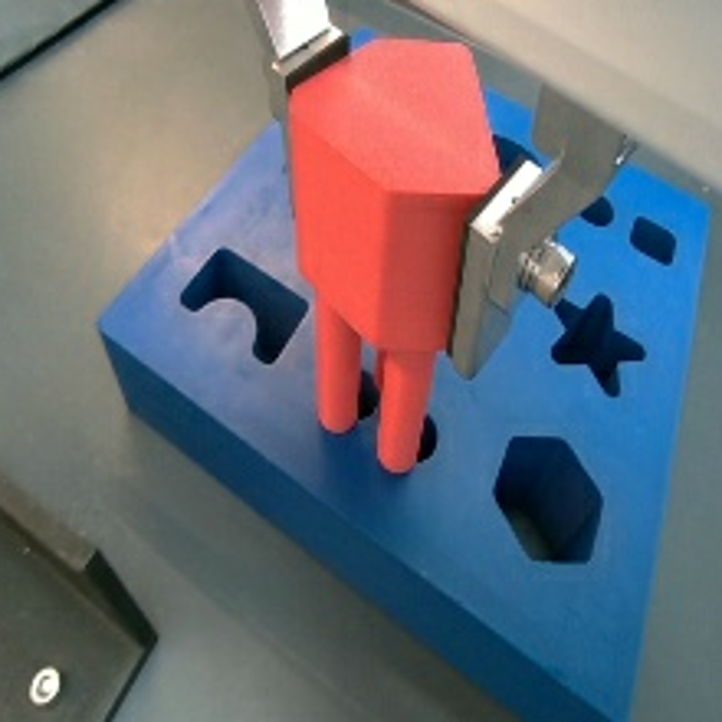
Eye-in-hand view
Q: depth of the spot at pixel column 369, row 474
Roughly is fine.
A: 7 inches
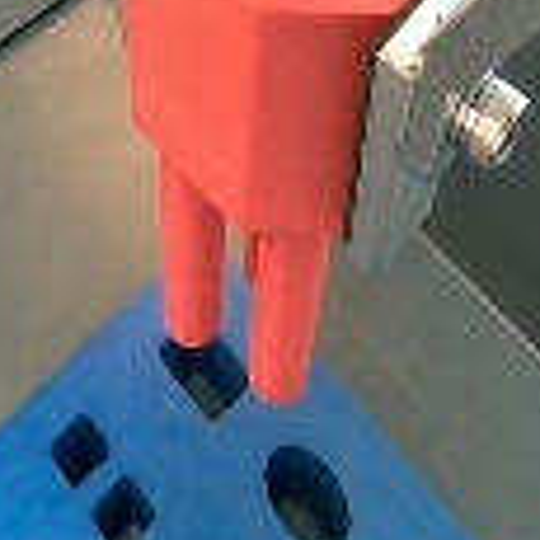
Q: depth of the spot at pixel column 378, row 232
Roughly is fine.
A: 5 inches
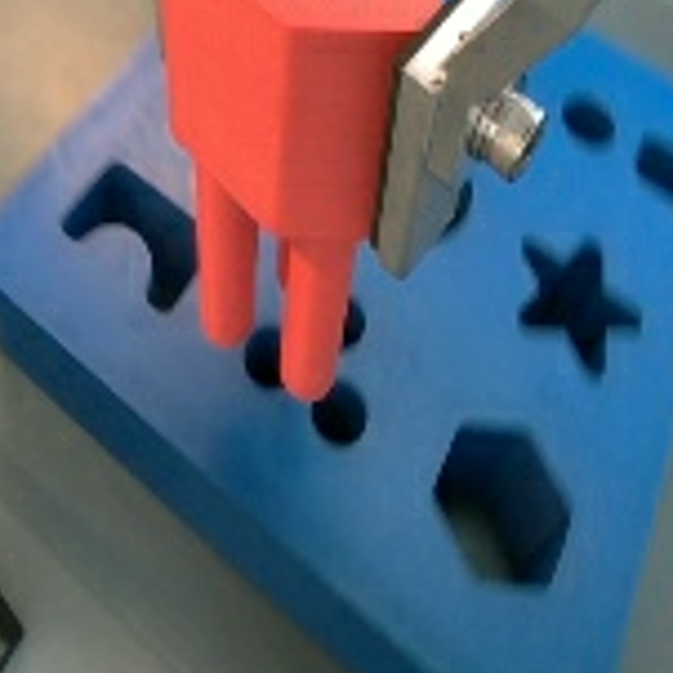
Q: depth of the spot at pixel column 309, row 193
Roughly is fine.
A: 5 inches
